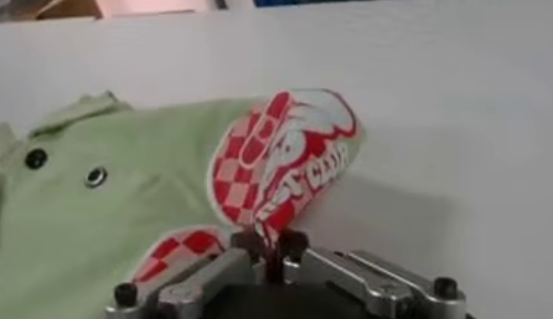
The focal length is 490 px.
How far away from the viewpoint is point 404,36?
1.258 ft

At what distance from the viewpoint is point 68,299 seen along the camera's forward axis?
259 millimetres

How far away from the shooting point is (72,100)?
47.7 centimetres

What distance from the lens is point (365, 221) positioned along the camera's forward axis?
0.251 metres

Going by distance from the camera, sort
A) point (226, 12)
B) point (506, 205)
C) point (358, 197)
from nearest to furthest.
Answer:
1. point (506, 205)
2. point (358, 197)
3. point (226, 12)

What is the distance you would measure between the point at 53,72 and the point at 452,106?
1.493 feet

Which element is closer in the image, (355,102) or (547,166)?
(547,166)

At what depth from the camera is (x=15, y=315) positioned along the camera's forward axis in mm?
247

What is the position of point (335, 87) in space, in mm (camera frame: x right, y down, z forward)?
(43, -53, 356)

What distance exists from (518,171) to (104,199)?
0.772 feet

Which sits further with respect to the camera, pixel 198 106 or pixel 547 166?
pixel 198 106

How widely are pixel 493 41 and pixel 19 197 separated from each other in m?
0.349

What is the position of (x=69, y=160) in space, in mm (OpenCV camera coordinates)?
(-150, 1, 346)

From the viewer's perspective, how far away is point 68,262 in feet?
0.876

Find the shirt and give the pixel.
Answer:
[63,227]

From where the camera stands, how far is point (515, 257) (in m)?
0.212

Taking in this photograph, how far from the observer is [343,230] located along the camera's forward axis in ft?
0.823

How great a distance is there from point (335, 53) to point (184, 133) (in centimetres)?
14.7

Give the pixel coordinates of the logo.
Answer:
(289,149)
